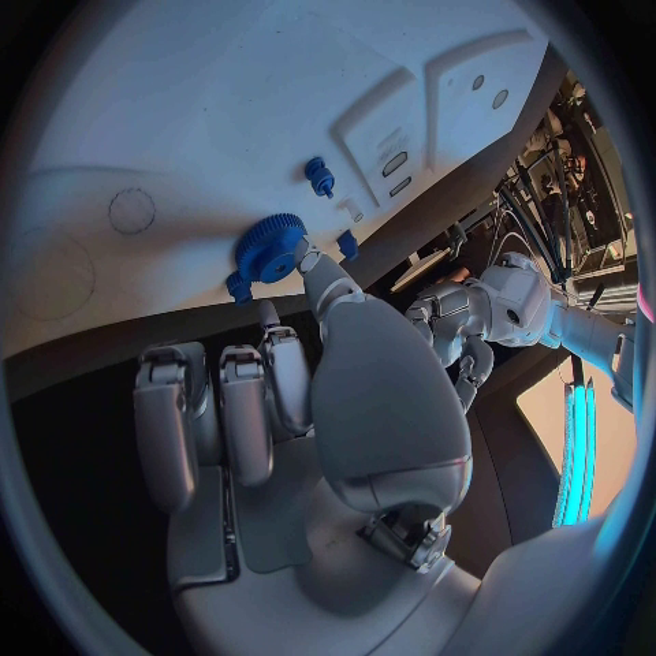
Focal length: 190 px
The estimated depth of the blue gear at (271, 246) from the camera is 4.9 inches.
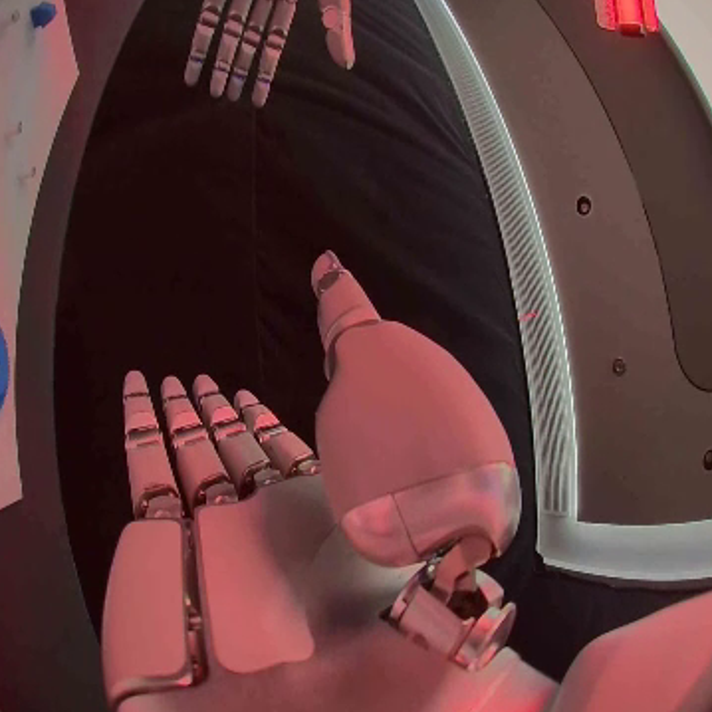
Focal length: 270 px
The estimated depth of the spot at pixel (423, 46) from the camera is 50.1 inches.
